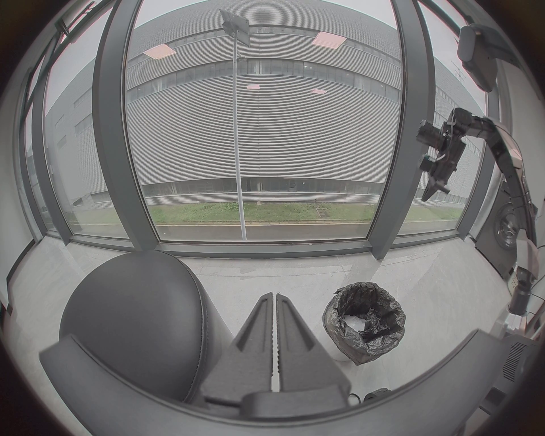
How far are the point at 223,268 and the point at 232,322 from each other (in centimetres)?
29.2

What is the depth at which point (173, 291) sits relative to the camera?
17.6 centimetres

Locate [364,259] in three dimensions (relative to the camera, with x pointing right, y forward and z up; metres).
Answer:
(0.559, 0.797, -0.249)

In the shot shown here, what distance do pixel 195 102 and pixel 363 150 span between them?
0.800 m

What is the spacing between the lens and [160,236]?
809mm

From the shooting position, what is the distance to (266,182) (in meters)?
0.684

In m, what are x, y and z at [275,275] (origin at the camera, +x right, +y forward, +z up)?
(0.010, 0.717, -0.284)

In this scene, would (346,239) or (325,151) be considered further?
(346,239)

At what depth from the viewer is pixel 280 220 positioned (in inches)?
31.43

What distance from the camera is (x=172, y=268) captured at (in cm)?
21.0

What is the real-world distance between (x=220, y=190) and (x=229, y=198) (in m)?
0.060

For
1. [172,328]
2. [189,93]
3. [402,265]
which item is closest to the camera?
[172,328]

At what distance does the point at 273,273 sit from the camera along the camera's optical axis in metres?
0.725

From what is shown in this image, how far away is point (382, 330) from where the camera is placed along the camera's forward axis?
12.08 inches

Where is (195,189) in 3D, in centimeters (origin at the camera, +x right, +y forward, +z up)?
(-39.0, 67.6, 14.7)

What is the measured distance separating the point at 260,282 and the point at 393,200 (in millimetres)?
821

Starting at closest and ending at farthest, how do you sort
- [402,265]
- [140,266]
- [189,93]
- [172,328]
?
1. [172,328]
2. [140,266]
3. [189,93]
4. [402,265]

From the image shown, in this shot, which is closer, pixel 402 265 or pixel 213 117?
pixel 213 117

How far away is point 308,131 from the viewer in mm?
574

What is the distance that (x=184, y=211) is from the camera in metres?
0.735

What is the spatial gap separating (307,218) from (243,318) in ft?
1.909

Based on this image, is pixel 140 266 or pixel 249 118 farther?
pixel 249 118

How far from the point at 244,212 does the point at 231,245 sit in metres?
0.220
